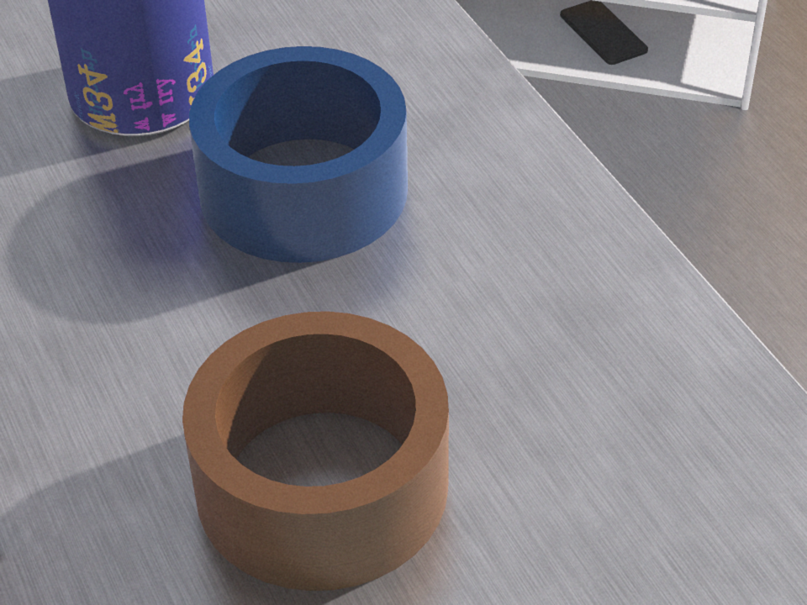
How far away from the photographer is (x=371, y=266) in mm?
730

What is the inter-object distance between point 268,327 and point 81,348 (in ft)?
0.344

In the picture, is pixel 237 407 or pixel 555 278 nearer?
pixel 237 407

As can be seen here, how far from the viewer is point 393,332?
2.083 feet

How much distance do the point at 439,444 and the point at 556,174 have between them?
8.64 inches

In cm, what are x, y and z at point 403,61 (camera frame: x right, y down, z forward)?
(0.0, -12.5, 83.6)

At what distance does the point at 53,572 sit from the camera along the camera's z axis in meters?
0.615

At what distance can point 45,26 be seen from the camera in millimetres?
863

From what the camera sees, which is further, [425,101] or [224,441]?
[425,101]

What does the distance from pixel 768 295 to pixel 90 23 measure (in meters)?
1.390

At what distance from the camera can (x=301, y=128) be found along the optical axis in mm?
788

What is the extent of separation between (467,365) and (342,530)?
12.8cm

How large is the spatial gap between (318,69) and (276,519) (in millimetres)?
263

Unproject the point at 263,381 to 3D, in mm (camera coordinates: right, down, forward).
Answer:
(-56, 32, 643)

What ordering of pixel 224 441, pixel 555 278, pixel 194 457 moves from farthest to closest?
pixel 555 278
pixel 224 441
pixel 194 457

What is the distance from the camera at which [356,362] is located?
25.31 inches

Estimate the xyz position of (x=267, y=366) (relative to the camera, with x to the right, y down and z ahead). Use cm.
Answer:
(-5.4, 2.6, 63.9)

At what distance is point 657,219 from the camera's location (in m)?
2.093

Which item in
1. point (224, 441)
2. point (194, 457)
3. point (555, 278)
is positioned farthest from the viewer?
point (555, 278)

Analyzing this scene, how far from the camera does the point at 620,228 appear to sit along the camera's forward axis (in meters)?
0.745

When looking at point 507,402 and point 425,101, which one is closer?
point 507,402

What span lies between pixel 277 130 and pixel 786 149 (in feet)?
4.999

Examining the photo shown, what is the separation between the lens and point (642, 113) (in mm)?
2247
